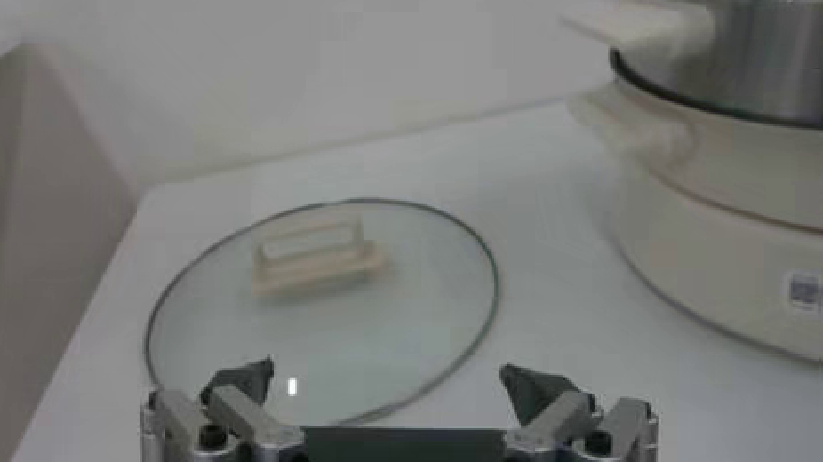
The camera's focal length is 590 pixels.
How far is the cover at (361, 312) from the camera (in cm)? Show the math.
True size ~ 27.8 cm
Endpoints: (151, 312), (495, 312)
Size in the image = 495 - 151 = 344 px
Depth = focal length * true size / size in the image = 590 * 27.8 / 344 = 47.7 cm
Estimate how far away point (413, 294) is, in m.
0.450
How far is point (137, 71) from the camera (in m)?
0.652
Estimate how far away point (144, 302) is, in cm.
50.4
